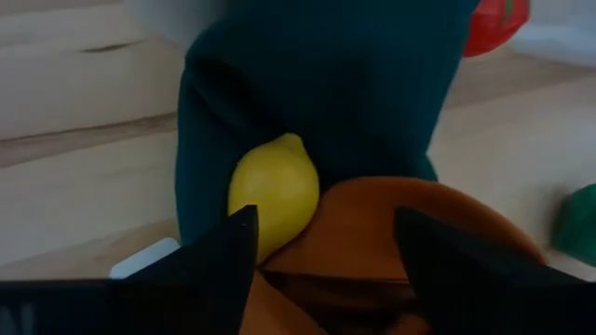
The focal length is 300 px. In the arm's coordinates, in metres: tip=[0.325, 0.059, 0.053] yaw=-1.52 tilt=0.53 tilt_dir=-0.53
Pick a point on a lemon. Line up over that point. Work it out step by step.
Lemon: pixel (274, 190)
Spot straight below the gripper: (309, 219)
Error right in the image: about -0.017 m
Error up in the image: about 0.013 m
Image right, in the arm's axes = (cos(yaw), sin(yaw)) = (cos(-1.52), sin(-1.52)) = (0.051, -0.999)
Image up, in the arm's axes = (-sin(yaw), cos(yaw)) = (0.999, 0.051)
Move = error right * image right + error up * image up = -0.017 * (0.051, -0.999) + 0.013 * (0.999, 0.051) = (0.012, 0.018) m
New position = tip + move = (0.325, 0.059) + (0.012, 0.018) = (0.337, 0.077) m
Distance to move = sqrt(0.012^2 + 0.018^2) = 0.022 m
Lined up before the move (within 0.02 m)? 0.022 >= 0.02, so no
